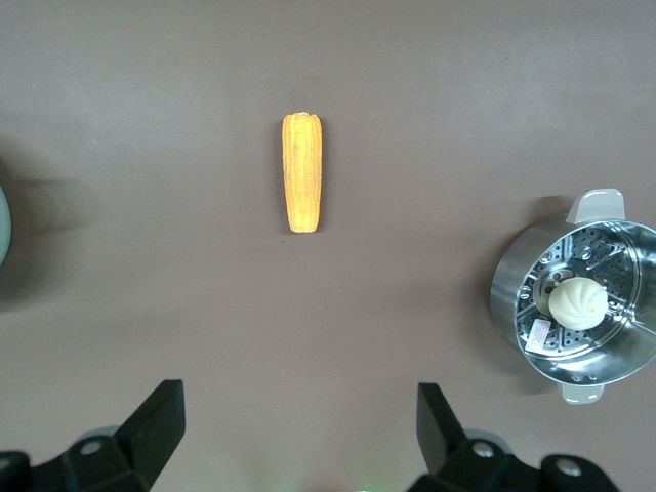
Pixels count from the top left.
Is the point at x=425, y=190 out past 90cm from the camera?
No
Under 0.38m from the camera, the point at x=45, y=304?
No
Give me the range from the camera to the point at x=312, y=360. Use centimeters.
61.3cm
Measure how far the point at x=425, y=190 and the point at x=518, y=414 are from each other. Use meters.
0.410m
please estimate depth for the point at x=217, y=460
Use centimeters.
64.4cm
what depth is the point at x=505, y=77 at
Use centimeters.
53.6cm
